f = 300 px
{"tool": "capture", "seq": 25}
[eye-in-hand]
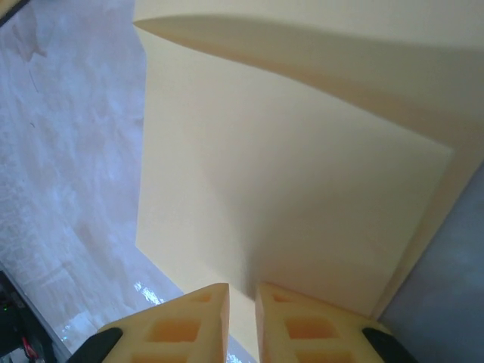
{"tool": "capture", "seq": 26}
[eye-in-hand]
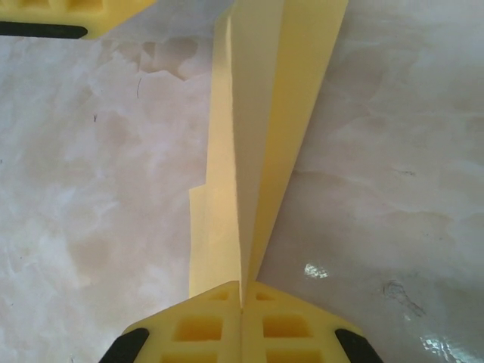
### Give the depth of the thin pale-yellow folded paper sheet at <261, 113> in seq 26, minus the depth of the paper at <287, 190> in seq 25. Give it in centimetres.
5.1

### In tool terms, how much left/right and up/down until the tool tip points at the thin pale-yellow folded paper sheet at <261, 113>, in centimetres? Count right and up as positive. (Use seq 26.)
0.8, 4.5

